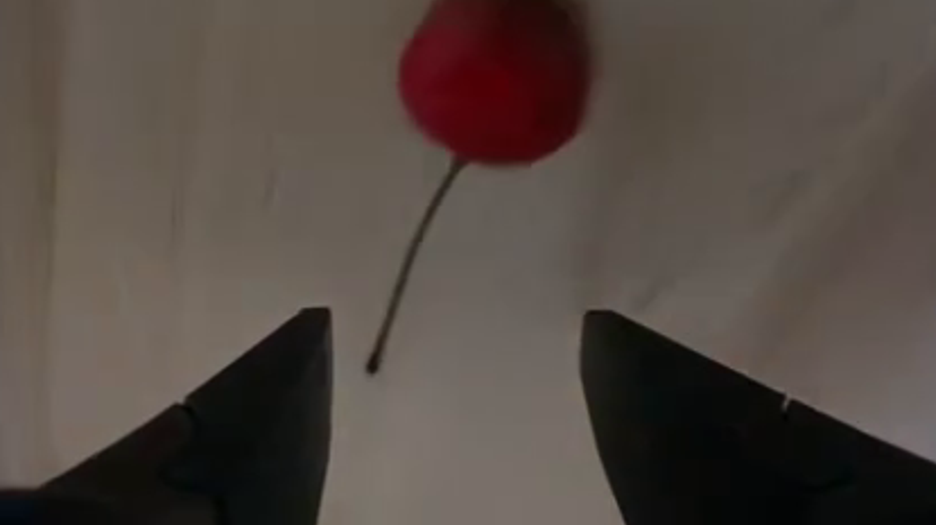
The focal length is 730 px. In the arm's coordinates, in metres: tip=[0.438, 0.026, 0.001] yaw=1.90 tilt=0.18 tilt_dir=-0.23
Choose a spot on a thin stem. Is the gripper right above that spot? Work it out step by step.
Thin stem: at (414, 245)
Going straight down, the gripper lands at: (460, 308)
Offset right in the image ≈ -0.007 m
Offset up in the image ≈ 0.012 m
Image right, in the arm's axes = (cos(yaw), sin(yaw)) = (cos(1.90), sin(1.90)) = (-0.323, 0.946)
Image up, in the arm's axes = (-sin(yaw), cos(yaw)) = (-0.946, -0.323)
Move = offset right × image right + offset up × image up = -0.007 × (-0.323, 0.946) + 0.012 × (-0.946, -0.323) = (-0.009, -0.010) m
Goal = tip + move = (0.438, 0.026) + (-0.009, -0.010) = (0.429, 0.016) m
Distance to move = √((-0.009)² + (-0.010)²) = 0.013 m
Lined up (within 0.02 m)? 0.013 < 0.02, so yes
